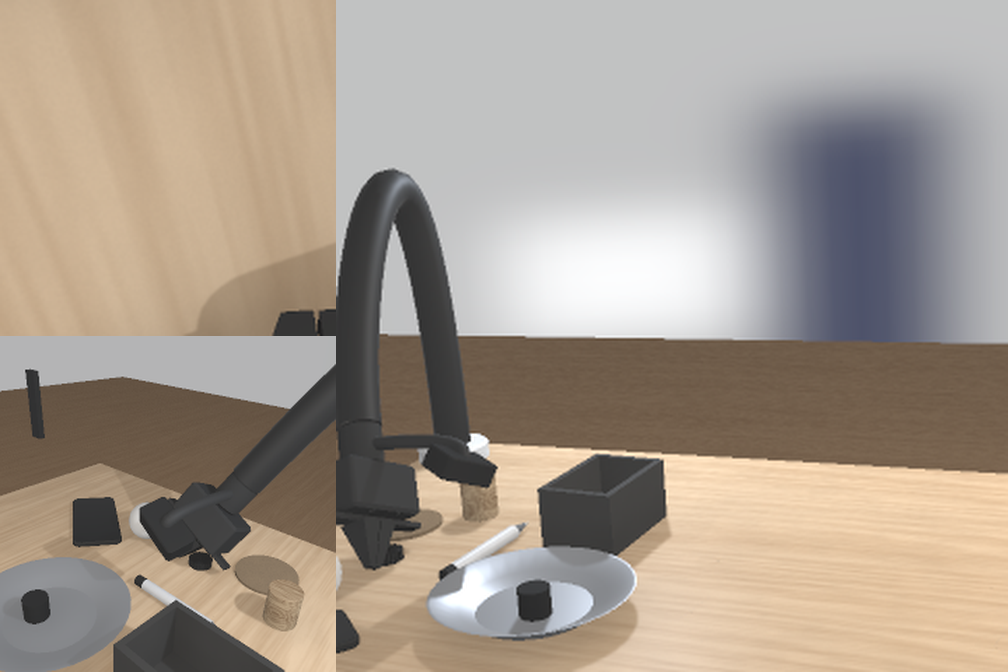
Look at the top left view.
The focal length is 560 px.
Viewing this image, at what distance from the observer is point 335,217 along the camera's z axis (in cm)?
11.3

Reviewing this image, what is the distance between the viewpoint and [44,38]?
0.281 ft

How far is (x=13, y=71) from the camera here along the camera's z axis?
86 mm

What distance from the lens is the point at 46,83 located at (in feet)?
0.29

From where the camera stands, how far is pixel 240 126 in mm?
100
